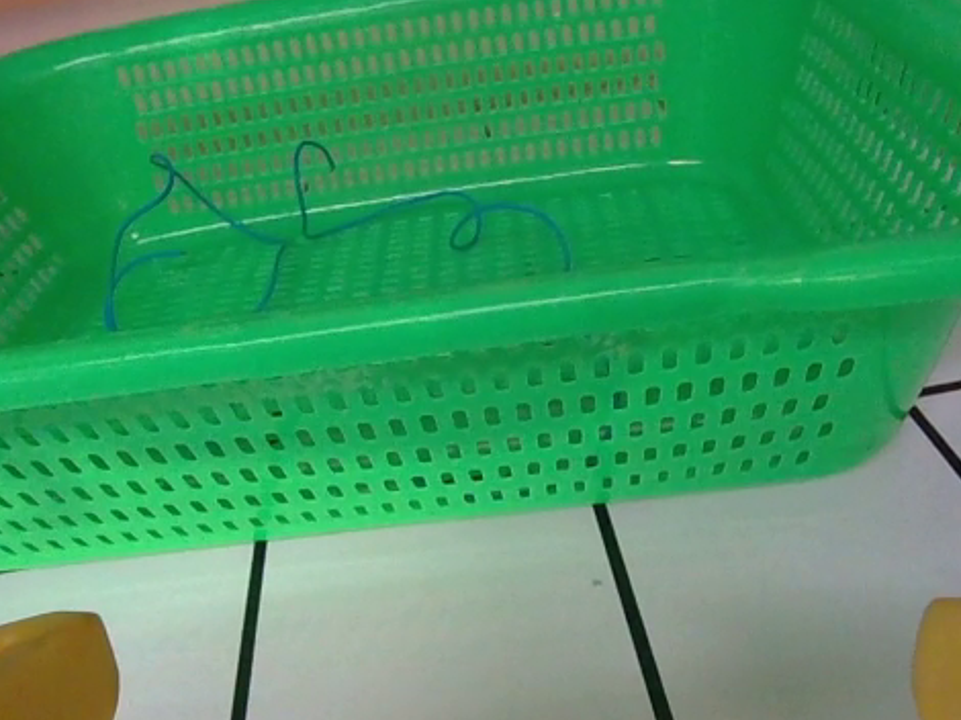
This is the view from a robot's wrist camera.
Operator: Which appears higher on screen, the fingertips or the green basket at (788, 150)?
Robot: The green basket at (788, 150) is higher in the picture.
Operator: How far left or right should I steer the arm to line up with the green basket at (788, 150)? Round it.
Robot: It comes to 0.12 m right.
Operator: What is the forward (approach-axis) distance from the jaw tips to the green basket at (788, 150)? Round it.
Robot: Approximately 0.26 m.
